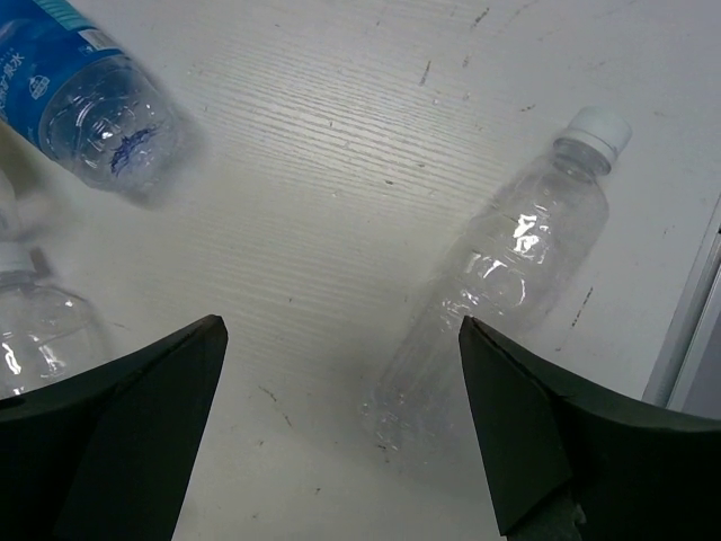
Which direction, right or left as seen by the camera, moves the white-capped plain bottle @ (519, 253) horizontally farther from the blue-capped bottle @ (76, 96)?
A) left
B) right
B)
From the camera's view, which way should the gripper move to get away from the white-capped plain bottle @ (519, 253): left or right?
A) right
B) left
B)
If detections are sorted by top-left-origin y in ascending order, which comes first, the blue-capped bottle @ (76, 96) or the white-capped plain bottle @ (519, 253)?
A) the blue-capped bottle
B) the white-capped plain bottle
A)
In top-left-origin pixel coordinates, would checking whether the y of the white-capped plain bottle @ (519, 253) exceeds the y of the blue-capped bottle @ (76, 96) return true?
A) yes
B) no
A)
